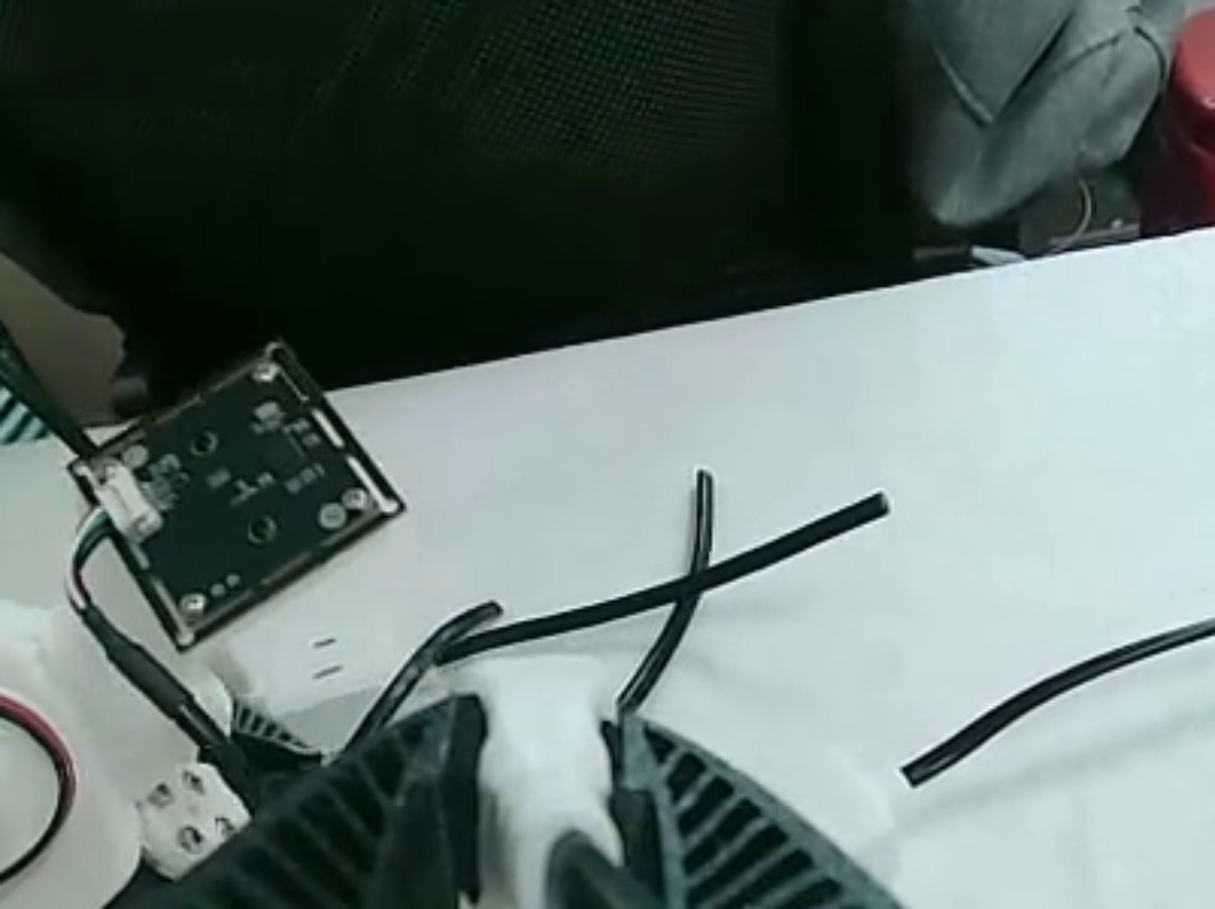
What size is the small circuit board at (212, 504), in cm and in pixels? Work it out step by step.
Real span ≈ 3.9 cm
Endpoints: (128, 558), (343, 422)
Apparent span = √((343 - 128)² + (558 - 422)²) = 254 px
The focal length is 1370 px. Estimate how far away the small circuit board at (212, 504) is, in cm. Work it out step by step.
Distance from the camera = focal length · real span / apparent span = 1370 · 3.9 / 254 = 21.0 cm
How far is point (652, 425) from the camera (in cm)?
43.7
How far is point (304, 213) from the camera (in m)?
0.576
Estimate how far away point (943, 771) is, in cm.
30.0
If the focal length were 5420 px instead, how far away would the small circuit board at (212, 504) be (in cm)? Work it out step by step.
Distance from the camera = focal length · real span / apparent span = 5420 · 3.9 / 254 = 83.2 cm
